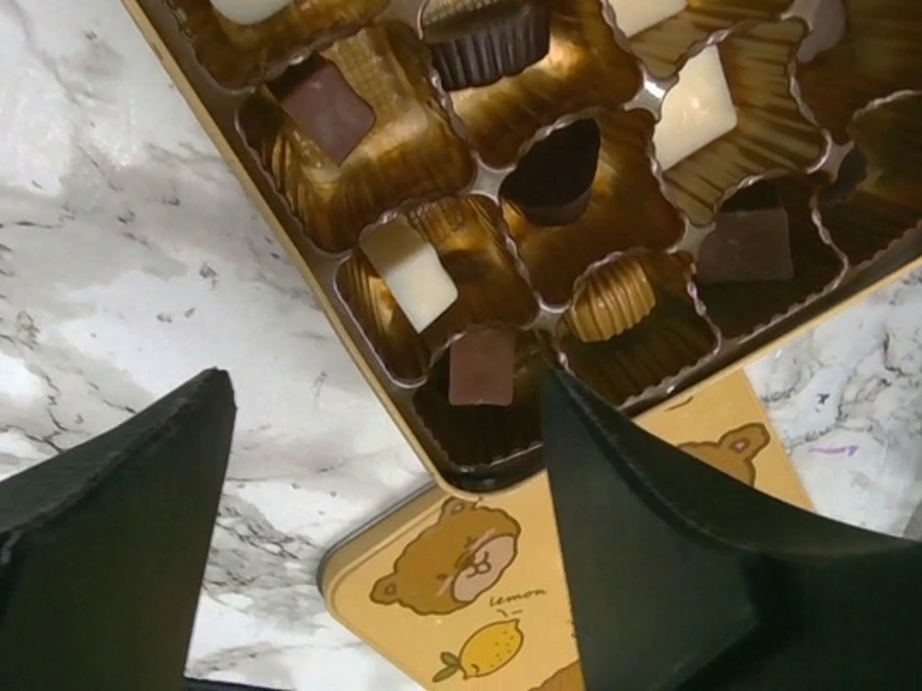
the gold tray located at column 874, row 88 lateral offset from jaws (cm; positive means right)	+13.5
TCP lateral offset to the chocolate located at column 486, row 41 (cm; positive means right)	+2.3
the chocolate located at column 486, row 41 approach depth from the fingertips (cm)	7.7
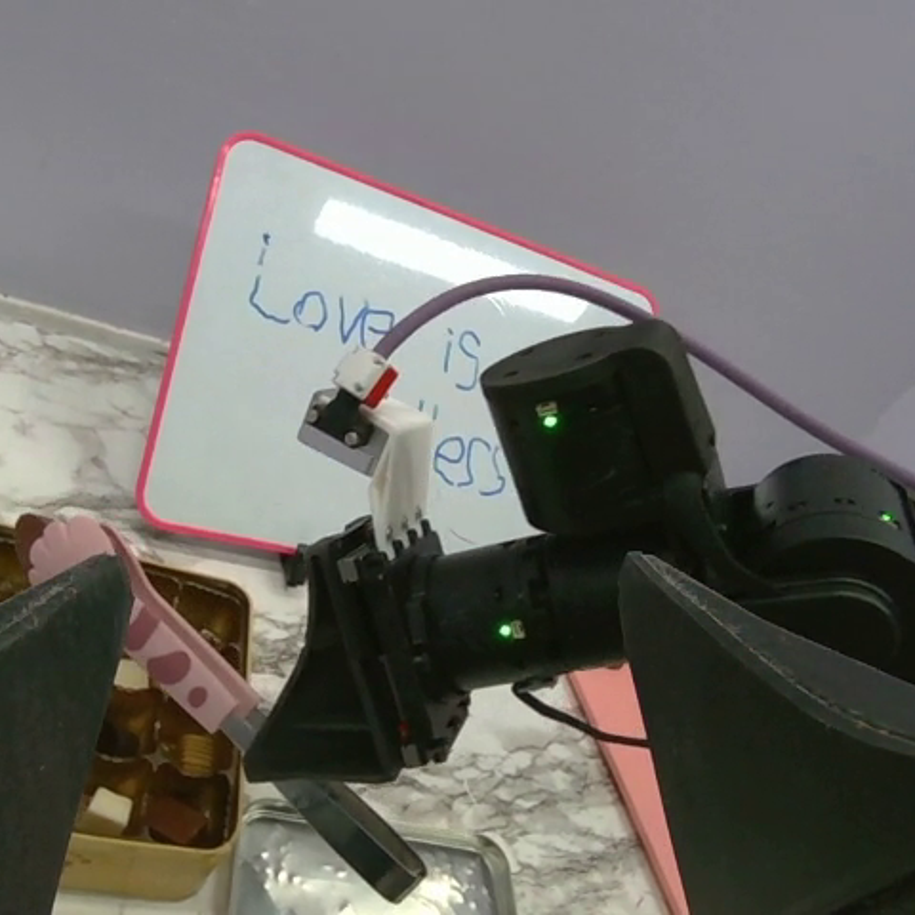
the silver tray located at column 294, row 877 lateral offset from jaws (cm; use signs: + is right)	-6.0
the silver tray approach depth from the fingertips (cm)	4.3
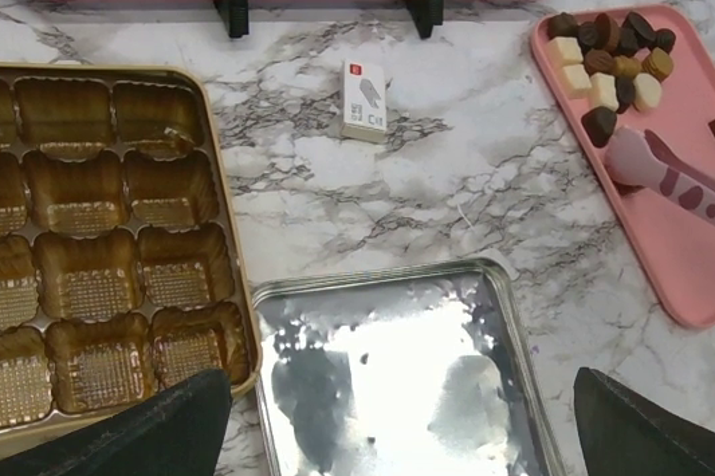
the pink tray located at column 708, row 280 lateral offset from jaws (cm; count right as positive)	+25.7
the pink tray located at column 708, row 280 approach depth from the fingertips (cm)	26.3
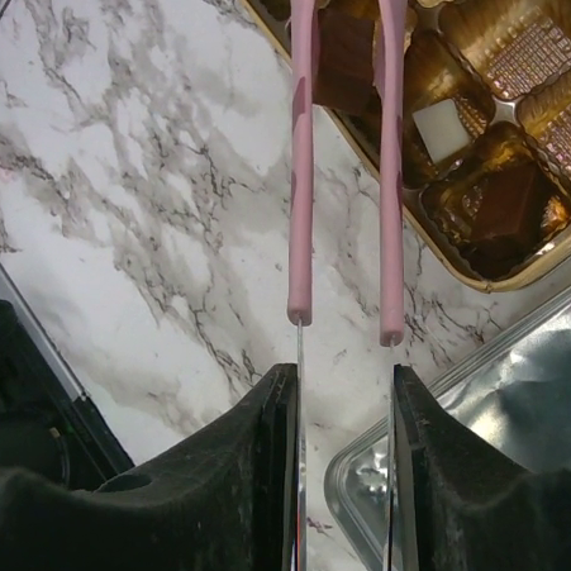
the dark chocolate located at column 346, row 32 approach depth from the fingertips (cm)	10.0
